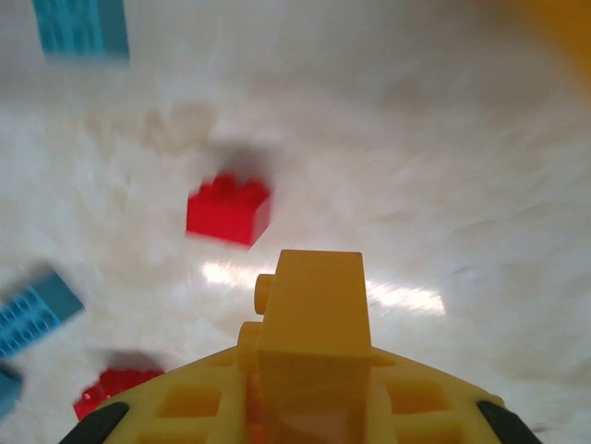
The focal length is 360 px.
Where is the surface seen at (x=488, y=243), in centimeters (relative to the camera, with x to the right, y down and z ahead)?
(9.1, 0.8, 17.1)

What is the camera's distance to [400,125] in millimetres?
162

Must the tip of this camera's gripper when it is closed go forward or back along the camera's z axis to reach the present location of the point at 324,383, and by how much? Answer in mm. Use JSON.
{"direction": "back", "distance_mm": 30}

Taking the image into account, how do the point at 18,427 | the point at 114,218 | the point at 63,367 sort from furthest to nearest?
the point at 18,427 > the point at 63,367 > the point at 114,218

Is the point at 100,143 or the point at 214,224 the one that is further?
the point at 100,143

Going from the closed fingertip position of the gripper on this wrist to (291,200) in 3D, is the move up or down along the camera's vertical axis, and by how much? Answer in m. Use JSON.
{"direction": "up", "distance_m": 0.048}

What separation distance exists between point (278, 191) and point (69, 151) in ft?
0.399

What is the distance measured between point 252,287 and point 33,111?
0.155 m

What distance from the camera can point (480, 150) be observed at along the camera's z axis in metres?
0.158

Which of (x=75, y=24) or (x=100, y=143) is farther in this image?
(x=100, y=143)

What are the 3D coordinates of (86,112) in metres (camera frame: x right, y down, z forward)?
(-0.111, -0.060, 0.191)

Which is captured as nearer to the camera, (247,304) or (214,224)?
(214,224)

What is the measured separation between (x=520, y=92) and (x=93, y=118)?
0.672 ft

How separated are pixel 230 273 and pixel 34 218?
0.130m

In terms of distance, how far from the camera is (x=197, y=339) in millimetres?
228

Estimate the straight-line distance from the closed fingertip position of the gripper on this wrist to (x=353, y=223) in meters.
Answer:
0.100

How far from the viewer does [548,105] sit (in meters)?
0.147

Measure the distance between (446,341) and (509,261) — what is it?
54mm

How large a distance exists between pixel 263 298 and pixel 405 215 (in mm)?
113

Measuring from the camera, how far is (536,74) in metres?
0.145

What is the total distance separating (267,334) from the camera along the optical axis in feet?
0.211

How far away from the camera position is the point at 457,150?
160 mm

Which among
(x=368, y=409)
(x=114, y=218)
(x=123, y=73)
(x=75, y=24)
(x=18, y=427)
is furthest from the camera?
(x=18, y=427)

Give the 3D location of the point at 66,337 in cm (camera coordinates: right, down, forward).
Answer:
(-16.0, 7.8, 25.2)

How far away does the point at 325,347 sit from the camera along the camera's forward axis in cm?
6.2

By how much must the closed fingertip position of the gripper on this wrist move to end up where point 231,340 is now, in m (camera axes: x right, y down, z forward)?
(-0.040, 0.035, 0.130)

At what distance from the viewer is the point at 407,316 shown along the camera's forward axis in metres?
0.193
